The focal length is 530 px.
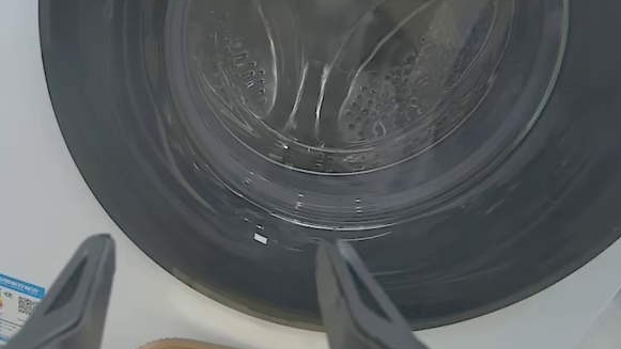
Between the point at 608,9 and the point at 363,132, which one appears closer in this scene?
the point at 608,9

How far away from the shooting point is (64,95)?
40.6 centimetres

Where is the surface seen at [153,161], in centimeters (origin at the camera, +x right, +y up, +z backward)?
(-13.6, 1.1, -44.4)

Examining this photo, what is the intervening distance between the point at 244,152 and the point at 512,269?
0.798 feet

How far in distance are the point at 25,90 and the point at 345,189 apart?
11.96 inches

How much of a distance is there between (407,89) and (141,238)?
27.1 centimetres

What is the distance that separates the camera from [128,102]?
423mm

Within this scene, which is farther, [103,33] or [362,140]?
[362,140]

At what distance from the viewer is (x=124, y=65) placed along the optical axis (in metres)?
0.410

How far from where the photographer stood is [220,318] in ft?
1.765

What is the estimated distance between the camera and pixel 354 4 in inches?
17.66

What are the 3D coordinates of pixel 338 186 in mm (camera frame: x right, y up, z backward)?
(24, -12, -507)

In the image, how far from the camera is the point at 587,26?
0.401 meters

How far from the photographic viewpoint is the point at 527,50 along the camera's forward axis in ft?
1.435

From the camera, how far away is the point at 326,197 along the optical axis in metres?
0.504

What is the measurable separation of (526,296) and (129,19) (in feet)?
1.284

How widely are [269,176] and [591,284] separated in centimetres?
29.6

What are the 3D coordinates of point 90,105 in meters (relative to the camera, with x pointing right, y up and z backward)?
(-0.181, 0.057, -0.413)

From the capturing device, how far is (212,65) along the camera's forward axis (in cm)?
45.8

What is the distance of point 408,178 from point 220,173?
0.551 ft
